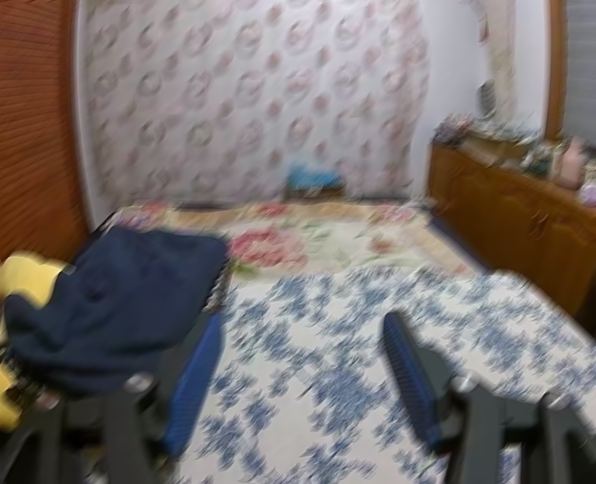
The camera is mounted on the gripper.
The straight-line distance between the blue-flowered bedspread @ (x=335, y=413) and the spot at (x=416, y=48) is 229.0 centimeters.
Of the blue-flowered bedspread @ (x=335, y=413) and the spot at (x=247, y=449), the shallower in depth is the spot at (x=247, y=449).
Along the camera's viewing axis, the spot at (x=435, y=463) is 23.3 centimeters out.
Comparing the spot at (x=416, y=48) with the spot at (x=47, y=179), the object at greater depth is the spot at (x=416, y=48).
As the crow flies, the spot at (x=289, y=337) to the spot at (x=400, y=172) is 205.8 centimeters.
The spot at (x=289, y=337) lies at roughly 39.6 centimeters from the camera.
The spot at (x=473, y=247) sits 183.2 centimeters from the camera.
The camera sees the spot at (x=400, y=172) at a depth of 222.5 centimeters.
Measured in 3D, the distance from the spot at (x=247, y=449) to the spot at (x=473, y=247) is 193.2 centimeters.
